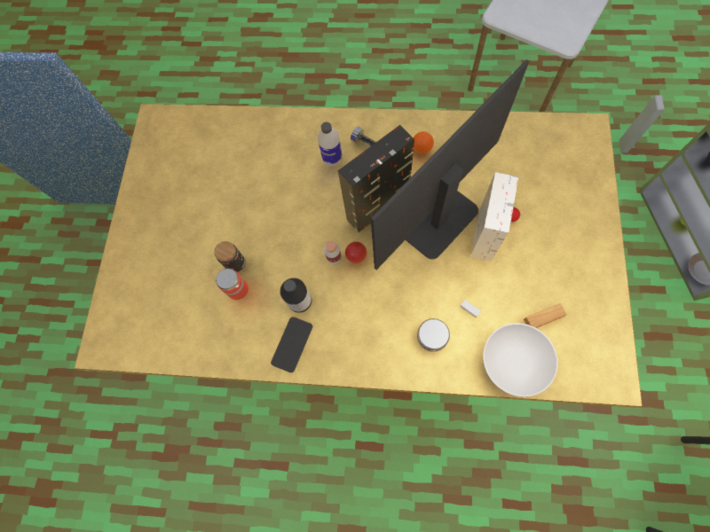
the bowl seen at (520, 359) depth value - 1.27 m.
the bottle seen at (295, 294) depth value - 1.24 m.
point (335, 461) depth value - 1.99 m.
